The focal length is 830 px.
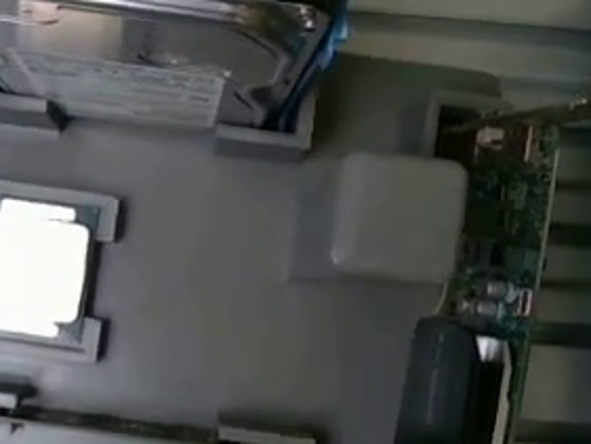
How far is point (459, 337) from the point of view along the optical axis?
272 mm

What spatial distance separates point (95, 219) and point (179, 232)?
0.111ft

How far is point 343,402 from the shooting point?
1.072 feet

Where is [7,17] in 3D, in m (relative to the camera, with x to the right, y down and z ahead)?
(-0.070, -0.050, 0.196)

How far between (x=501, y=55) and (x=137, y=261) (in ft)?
0.56

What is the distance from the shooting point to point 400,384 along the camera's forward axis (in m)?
0.33

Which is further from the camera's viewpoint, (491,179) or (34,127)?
(34,127)

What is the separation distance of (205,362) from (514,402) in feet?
0.38

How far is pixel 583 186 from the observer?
35.6 centimetres

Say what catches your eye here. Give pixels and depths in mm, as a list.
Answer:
- blue-and-black carrier (120, 24): 192 mm
- ram (120, 424): 309 mm
- black cooler (503, 224): 276 mm

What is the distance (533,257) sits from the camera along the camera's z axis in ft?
0.86

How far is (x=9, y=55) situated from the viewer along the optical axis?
231mm

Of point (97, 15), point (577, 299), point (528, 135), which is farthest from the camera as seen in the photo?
point (577, 299)

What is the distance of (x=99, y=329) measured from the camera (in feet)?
1.01

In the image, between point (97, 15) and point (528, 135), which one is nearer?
point (97, 15)

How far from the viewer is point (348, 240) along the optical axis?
0.19m

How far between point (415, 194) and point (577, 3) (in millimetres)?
206

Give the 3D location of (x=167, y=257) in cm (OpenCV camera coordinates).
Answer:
(-5.0, 1.4, 32.1)
